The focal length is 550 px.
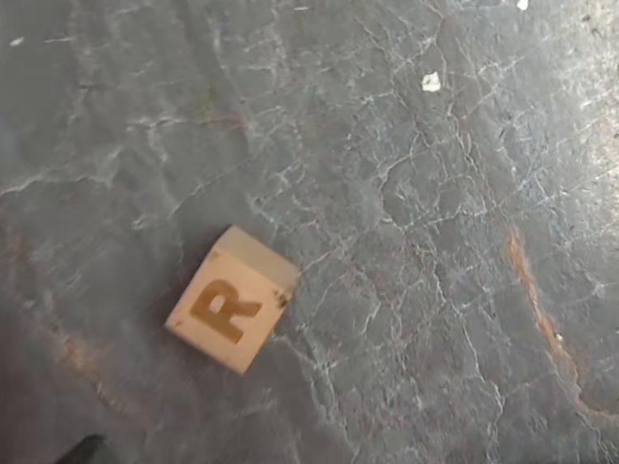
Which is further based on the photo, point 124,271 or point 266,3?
point 124,271

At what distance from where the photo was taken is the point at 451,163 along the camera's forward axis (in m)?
0.200

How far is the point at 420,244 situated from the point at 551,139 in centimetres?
6.2

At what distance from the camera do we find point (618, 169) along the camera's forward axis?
19.7 centimetres

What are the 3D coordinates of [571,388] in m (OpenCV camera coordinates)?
(0.106, 0.058, 0.217)

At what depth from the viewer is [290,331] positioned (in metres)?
0.219

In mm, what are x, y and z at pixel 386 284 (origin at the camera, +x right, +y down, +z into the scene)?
(31, 18, 212)

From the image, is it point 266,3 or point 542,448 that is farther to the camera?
point 542,448

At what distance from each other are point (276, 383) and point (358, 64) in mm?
118

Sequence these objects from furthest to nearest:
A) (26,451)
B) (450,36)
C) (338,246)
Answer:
(26,451) → (338,246) → (450,36)

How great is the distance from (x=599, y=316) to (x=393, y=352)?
0.271 feet

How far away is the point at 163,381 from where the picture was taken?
226 mm

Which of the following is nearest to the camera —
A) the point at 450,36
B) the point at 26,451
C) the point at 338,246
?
the point at 450,36

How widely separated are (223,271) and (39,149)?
0.273 feet

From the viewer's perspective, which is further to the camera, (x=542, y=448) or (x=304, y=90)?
(x=542, y=448)

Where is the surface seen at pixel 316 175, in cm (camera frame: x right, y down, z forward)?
(0.4, -2.0, 20.5)

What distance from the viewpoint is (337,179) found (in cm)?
20.5

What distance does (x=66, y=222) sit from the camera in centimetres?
21.4

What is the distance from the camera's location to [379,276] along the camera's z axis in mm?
212

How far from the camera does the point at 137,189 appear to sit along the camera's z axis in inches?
8.26

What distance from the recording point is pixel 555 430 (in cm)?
22.1

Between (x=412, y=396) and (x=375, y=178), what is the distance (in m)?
0.082

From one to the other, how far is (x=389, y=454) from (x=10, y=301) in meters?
0.152
